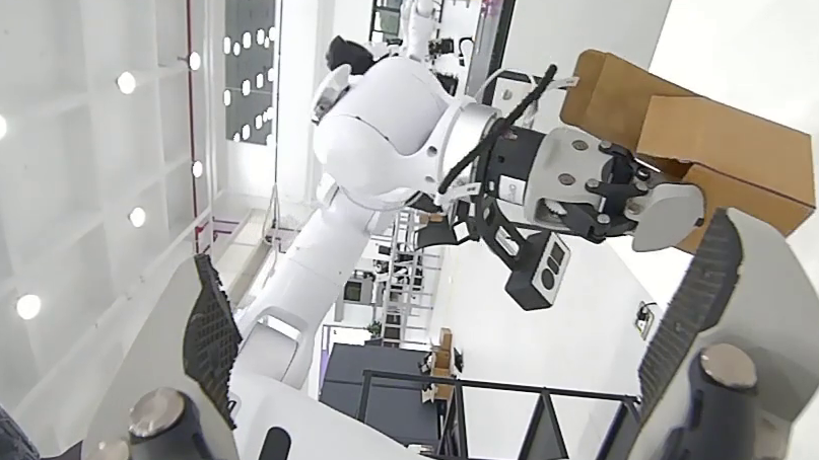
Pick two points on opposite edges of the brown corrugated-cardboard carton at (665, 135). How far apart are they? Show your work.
Physical span ≈ 19.4 cm
Opposite edges: (567, 95), (813, 196)
Span in pixels = √((813 - 567)² + (196 - 95)²) = 266 px
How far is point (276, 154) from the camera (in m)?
6.697
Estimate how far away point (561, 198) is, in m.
0.328
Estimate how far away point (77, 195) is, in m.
4.714
